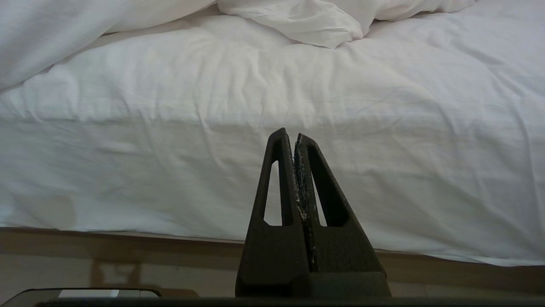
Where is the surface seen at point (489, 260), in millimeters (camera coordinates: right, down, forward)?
(307, 152, 390)

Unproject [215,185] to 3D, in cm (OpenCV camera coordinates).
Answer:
(-8.1, 4.3, 37.5)

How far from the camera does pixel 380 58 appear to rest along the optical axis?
0.345 metres

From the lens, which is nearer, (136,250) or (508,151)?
(508,151)

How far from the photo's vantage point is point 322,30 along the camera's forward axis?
370 millimetres

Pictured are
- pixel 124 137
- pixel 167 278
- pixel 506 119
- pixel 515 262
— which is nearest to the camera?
pixel 506 119

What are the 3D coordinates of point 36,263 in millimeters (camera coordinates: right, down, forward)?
(-648, 299, 739)

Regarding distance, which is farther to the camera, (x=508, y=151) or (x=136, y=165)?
(x=136, y=165)

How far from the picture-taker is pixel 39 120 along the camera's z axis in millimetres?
354

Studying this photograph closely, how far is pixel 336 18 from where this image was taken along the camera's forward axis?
36.7 cm

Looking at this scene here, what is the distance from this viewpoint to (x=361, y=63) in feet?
1.099

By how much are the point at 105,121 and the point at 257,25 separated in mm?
266

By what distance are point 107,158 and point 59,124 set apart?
2.77 inches

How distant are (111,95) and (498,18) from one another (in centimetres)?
61.6

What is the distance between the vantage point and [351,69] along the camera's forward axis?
0.331 meters

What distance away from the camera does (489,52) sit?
362 mm

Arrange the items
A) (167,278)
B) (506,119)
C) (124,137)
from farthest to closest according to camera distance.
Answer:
(167,278) > (124,137) > (506,119)

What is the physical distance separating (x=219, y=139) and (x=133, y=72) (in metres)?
0.144

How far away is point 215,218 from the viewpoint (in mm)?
410

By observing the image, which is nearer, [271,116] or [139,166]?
[271,116]

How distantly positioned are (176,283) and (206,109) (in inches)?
21.86

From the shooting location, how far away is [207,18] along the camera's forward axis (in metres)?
0.466

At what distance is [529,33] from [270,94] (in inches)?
16.00
